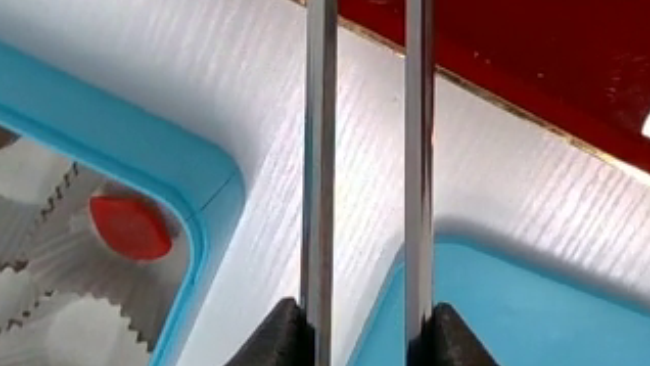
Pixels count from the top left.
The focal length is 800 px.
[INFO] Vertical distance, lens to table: 28.0 cm
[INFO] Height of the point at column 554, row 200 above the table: 0.0 cm
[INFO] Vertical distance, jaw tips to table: 14.6 cm
